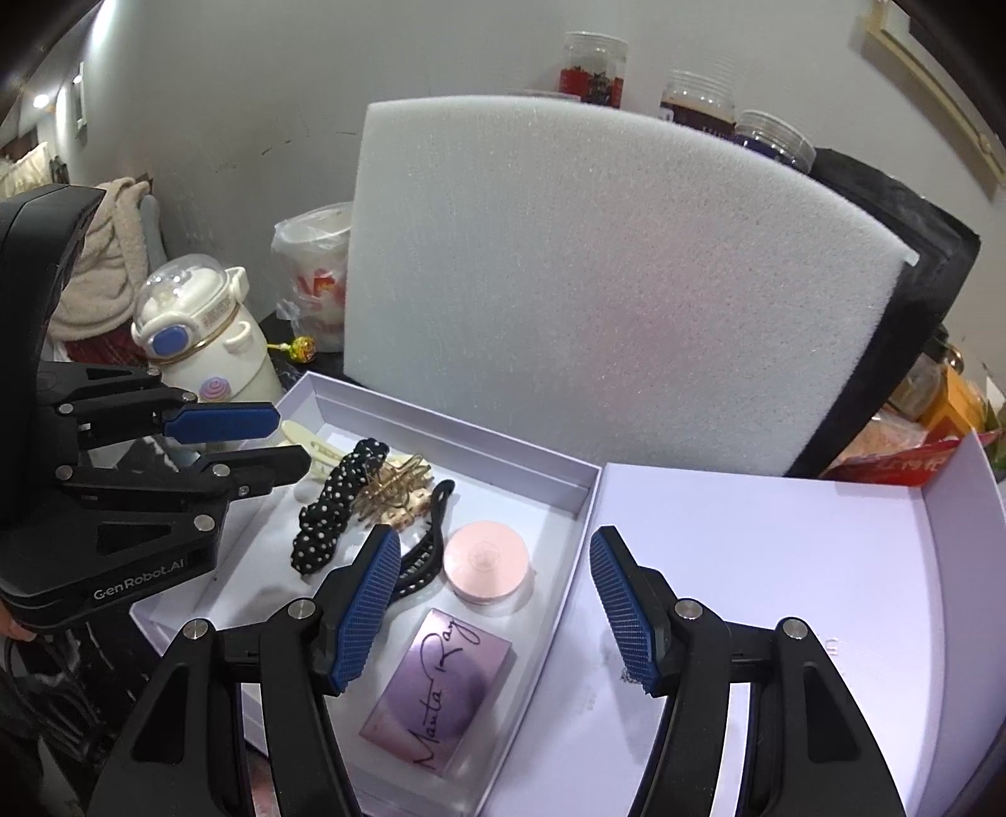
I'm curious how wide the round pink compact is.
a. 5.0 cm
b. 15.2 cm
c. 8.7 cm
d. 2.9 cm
a
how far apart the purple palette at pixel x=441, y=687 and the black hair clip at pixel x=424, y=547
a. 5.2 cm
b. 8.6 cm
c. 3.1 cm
b
